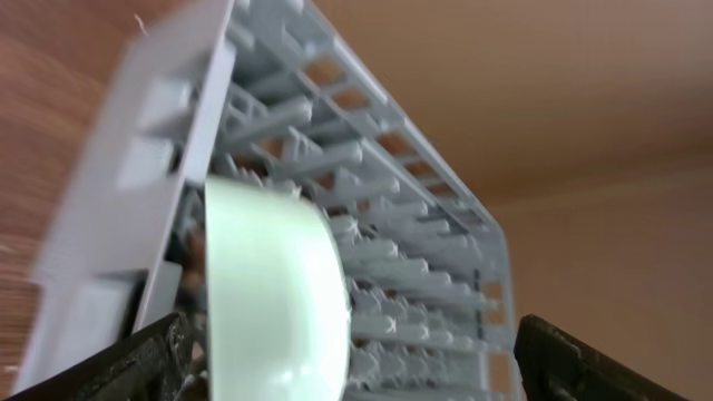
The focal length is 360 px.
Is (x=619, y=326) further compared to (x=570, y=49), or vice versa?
(x=619, y=326)

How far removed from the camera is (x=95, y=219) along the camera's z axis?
156 millimetres

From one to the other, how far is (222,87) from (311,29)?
0.099m

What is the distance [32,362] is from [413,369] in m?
0.353

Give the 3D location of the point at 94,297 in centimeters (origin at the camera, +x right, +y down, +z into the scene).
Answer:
(-9.3, 3.5, 12.9)

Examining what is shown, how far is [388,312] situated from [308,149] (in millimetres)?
192

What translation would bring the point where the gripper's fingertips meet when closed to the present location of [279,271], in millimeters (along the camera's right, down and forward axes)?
(-24, -12, 23)

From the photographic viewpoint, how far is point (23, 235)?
0.168 metres

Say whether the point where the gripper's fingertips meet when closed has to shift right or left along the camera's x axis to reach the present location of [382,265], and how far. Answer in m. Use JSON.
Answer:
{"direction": "right", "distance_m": 0.030}

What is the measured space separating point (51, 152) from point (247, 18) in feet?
0.413

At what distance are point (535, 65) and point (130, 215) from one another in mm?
408

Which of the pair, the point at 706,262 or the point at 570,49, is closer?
the point at 570,49

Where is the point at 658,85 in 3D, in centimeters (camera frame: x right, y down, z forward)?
(35.1, -13.1, 41.1)

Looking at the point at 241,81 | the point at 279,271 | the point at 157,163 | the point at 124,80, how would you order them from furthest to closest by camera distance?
the point at 241,81 → the point at 124,80 → the point at 157,163 → the point at 279,271

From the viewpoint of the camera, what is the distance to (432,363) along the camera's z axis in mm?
442

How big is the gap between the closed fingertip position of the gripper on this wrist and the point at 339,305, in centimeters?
3.7

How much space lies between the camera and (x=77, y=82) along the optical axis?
0.643 ft

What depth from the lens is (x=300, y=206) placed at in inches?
5.77

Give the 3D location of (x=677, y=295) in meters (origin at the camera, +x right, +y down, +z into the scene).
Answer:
(0.495, 0.146, 0.545)

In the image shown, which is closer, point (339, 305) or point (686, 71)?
point (339, 305)

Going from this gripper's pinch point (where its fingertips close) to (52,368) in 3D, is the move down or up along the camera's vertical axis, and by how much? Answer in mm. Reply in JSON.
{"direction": "down", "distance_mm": 24}

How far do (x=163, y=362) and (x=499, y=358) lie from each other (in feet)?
1.614

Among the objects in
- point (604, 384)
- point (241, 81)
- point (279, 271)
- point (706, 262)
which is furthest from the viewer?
point (706, 262)

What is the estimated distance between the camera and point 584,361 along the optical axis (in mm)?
69

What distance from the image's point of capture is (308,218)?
0.141m

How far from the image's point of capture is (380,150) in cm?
33.2

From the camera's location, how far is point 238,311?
107 millimetres
